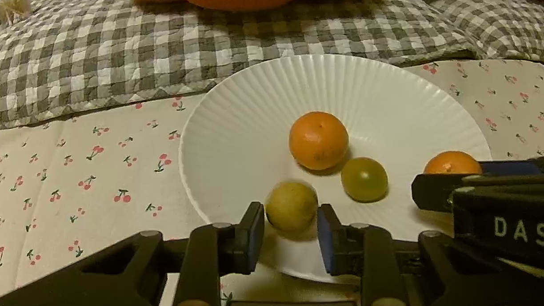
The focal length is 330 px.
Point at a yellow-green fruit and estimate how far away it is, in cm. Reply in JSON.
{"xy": [291, 206], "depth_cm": 15.0}
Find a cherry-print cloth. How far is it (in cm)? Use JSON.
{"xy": [29, 200], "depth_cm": 21.1}
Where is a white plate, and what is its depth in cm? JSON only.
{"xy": [397, 118], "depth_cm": 26.3}
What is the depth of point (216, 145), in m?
0.221
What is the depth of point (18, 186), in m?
0.220
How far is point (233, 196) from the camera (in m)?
0.192
